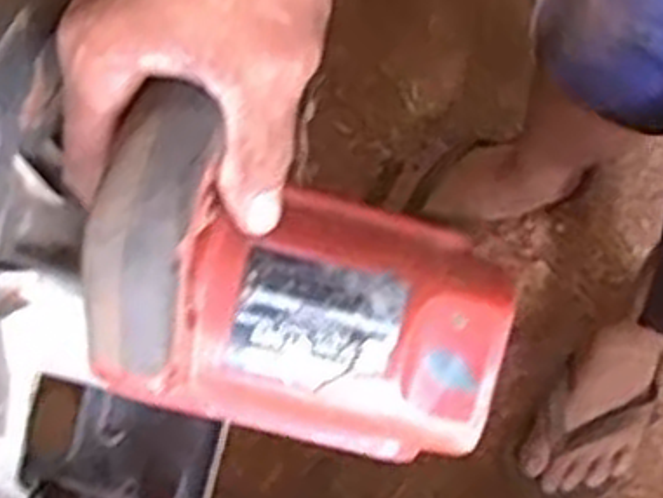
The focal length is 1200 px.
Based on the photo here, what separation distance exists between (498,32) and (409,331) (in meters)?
0.986

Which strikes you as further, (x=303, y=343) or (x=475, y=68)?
(x=475, y=68)

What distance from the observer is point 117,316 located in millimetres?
385

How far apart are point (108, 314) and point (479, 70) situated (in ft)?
3.416

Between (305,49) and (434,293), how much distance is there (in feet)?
0.369

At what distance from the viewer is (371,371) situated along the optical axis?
17.41 inches

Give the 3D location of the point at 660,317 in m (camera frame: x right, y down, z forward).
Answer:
(0.230, 0.048, 0.869)

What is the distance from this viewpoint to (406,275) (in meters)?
0.448

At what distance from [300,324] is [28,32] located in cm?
14.4

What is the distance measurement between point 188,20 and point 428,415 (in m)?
0.171

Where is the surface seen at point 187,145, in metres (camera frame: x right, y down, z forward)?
(-0.045, -0.032, 0.372)

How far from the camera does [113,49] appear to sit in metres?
0.374

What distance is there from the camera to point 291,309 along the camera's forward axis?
0.439m

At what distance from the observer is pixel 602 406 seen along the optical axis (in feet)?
4.172

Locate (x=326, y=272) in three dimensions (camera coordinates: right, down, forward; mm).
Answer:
(-2, 9, 444)

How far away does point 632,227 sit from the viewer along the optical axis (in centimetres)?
136.6

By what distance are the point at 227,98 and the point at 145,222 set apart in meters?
0.053

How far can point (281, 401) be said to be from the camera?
45.8cm

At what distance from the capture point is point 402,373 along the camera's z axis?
1.450 feet
